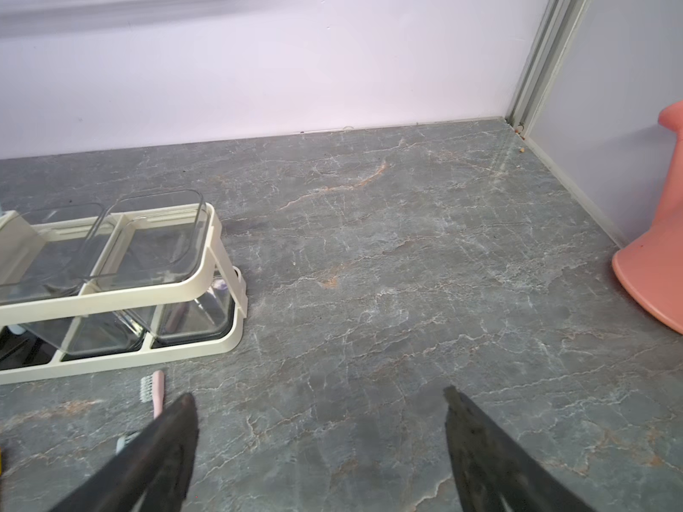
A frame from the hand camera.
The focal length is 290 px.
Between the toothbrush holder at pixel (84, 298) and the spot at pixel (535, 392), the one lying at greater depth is the spot at pixel (535, 392).
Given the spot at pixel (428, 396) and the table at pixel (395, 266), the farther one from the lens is the table at pixel (395, 266).
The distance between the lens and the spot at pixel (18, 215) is 20.8 centimeters.
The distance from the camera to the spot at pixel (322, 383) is 24.2 centimeters.
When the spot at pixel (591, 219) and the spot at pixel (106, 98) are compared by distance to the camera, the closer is the spot at pixel (591, 219).
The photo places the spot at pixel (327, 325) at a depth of 27.4 centimeters.
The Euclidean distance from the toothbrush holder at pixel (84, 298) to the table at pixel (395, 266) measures 26.9 centimeters.
